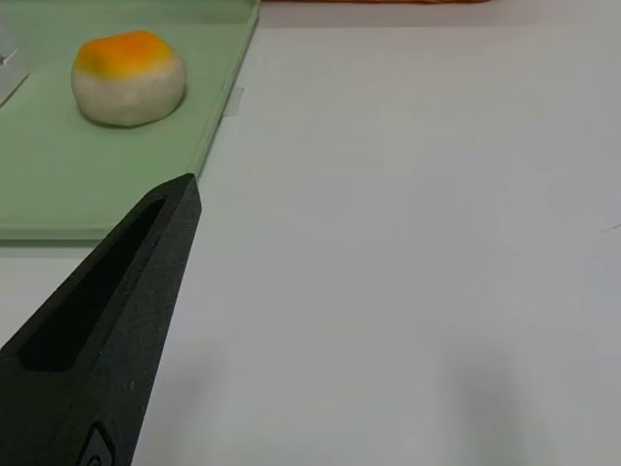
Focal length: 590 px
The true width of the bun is 62 millimeters.
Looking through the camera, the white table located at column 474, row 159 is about 310 millimeters away.
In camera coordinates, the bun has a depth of 311 millimeters.
